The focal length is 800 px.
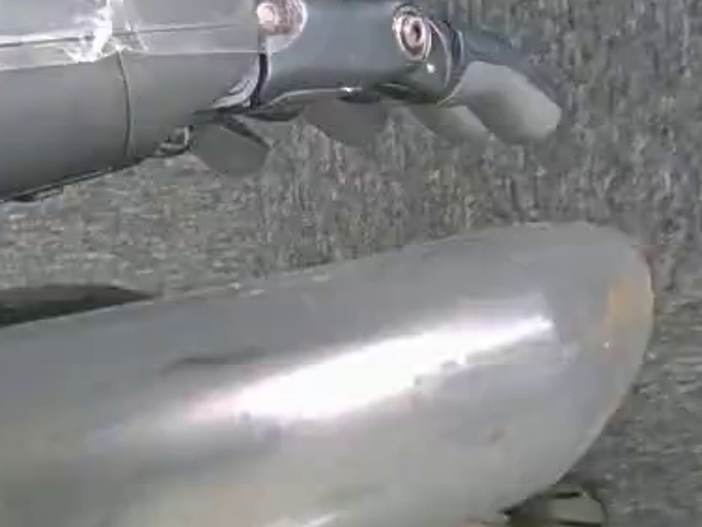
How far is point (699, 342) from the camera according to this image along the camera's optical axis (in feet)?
1.974

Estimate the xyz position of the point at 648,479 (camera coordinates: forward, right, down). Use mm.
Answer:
(612, 236, 171)

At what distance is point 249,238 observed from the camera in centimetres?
75.3

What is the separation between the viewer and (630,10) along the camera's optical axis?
2.087 feet

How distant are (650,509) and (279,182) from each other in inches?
16.75

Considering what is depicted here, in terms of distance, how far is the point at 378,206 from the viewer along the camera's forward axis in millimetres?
707

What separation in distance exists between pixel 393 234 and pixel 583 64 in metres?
0.210

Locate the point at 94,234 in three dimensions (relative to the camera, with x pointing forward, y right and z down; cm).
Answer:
(81.9, -25.6, -2.8)

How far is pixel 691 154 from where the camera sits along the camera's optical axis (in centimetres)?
61.2

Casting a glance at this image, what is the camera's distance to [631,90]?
0.631 metres

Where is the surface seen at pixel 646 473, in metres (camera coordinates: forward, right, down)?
(0.612, 0.234, 0.166)

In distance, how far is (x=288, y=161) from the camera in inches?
29.21

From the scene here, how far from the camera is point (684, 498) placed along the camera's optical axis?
601mm

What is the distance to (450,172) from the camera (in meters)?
0.684
